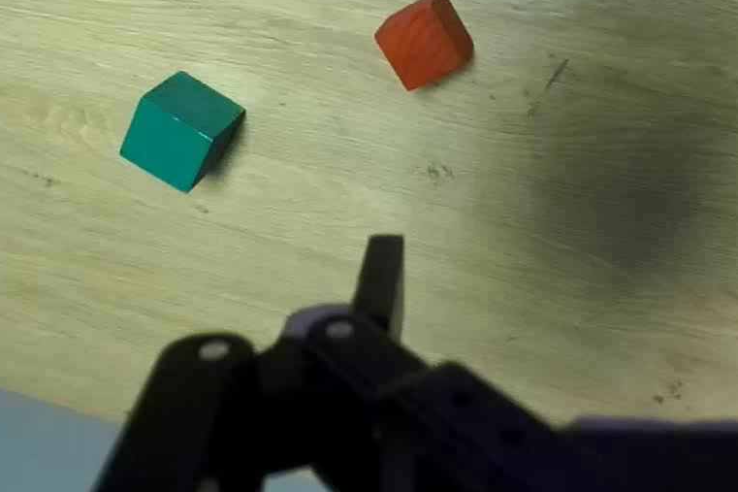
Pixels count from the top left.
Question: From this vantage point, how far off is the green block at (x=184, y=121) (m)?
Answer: 0.443

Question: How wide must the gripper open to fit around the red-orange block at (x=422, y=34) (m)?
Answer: 0.048

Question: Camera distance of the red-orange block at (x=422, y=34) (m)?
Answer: 0.398

